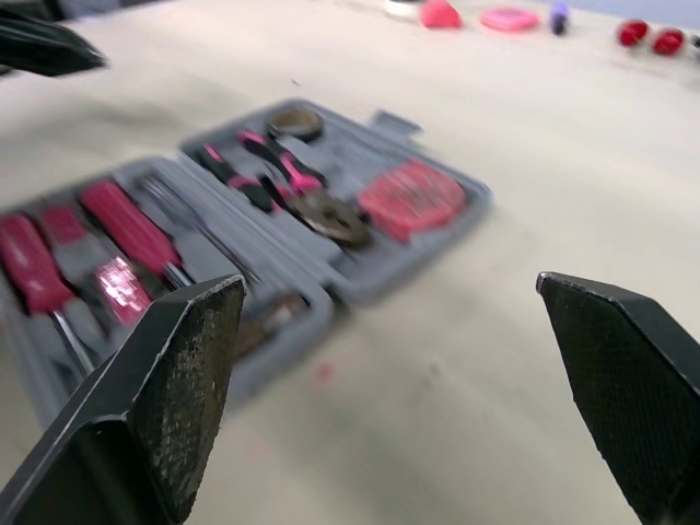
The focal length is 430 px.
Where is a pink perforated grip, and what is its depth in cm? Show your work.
Pixel: (137, 235)
Endpoints: (116, 241), (144, 216)
Apparent span = √((144 - 116)² + (241 - 216)²) = 38 px
Physical span ≈ 2.1 cm
Depth = focal length · physical span / apparent span = 430 · 2.1 / 38 = 23.8 cm
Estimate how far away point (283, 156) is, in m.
0.298
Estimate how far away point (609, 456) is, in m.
0.075
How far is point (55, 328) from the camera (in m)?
0.197
